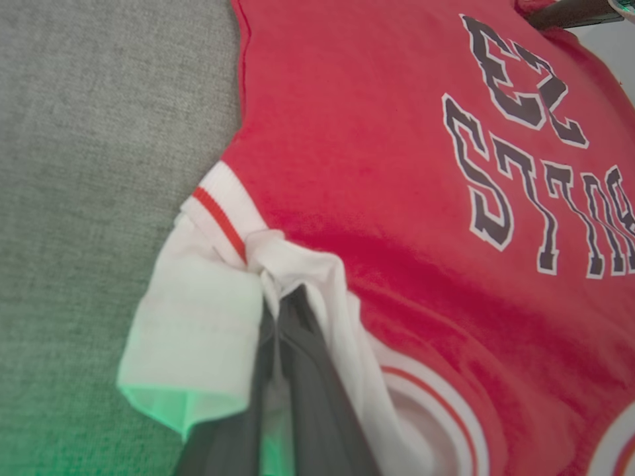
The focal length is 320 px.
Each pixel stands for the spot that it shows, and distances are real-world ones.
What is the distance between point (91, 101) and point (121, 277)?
0.175 ft

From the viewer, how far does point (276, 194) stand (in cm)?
10.1

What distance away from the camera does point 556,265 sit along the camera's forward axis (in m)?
0.16

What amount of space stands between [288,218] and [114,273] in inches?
2.02

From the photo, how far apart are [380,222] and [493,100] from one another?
0.377 ft

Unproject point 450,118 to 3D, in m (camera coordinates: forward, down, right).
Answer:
(0.153, -0.053, 0.059)

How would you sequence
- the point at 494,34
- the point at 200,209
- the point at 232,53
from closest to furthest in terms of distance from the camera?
the point at 200,209 < the point at 232,53 < the point at 494,34

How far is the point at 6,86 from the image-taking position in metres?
0.08

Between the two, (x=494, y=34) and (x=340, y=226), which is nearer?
(x=340, y=226)

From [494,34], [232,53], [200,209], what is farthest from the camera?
[494,34]

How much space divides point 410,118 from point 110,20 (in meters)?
0.11

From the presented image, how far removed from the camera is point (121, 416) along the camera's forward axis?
0.07 metres

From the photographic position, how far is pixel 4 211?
0.07 meters

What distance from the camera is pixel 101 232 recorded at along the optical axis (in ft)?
0.26

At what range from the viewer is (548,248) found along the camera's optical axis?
0.16 meters

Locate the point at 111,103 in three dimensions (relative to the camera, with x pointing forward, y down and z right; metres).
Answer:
(0.090, -0.040, -0.061)

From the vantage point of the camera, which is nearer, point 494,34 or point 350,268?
point 350,268

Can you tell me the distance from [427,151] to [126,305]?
4.80 inches

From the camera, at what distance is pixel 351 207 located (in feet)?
0.36

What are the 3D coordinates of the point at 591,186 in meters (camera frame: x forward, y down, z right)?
(0.198, -0.029, 0.157)

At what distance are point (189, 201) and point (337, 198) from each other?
1.85 inches

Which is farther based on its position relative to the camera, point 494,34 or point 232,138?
point 494,34

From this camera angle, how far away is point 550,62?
241 millimetres
